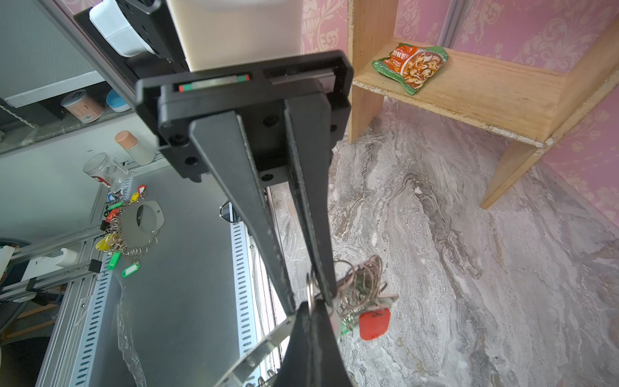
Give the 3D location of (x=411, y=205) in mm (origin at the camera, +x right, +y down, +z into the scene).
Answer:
(262, 41, 568)

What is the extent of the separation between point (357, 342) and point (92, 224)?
0.823 m

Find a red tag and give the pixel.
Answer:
(374, 323)

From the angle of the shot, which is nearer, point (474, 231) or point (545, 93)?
point (545, 93)

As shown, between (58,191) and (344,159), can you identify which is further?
(58,191)

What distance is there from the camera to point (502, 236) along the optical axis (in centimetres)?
49.7

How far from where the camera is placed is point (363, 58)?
0.514m

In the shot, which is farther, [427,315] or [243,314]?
[243,314]

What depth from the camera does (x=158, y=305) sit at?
0.529 meters

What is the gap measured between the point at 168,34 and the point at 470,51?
0.891 meters

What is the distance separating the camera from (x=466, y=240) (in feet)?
1.652

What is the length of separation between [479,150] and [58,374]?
1.165m

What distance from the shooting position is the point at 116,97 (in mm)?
701

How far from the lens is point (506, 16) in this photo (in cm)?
57.9

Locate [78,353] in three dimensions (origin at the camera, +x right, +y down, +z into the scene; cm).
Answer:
(-53.8, 35.6, 50.1)

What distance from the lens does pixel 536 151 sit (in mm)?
375

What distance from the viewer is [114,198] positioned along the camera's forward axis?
716mm

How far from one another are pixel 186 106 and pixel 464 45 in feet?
3.110
